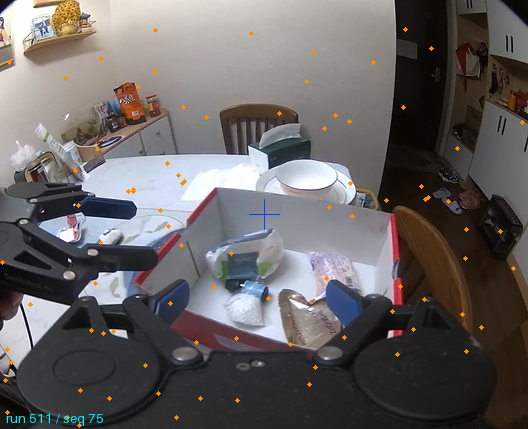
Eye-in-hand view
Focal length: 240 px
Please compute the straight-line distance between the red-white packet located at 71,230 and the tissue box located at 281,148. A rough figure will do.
56 cm

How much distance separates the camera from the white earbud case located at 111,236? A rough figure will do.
45 cm

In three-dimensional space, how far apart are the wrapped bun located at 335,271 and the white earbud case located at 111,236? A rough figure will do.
43 cm

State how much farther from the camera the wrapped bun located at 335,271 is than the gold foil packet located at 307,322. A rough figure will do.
5 cm

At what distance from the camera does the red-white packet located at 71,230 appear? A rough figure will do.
47 cm

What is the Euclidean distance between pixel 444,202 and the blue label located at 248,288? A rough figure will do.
212 cm

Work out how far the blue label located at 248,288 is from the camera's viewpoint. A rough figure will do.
34 cm

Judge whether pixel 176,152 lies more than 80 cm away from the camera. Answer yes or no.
Yes

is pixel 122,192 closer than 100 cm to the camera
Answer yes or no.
Yes

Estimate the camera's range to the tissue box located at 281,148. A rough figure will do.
58 cm

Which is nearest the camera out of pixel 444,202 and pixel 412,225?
Pixel 412,225

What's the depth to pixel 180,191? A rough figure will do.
61 cm

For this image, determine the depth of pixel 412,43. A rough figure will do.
171 cm

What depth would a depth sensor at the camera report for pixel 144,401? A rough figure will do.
4 cm

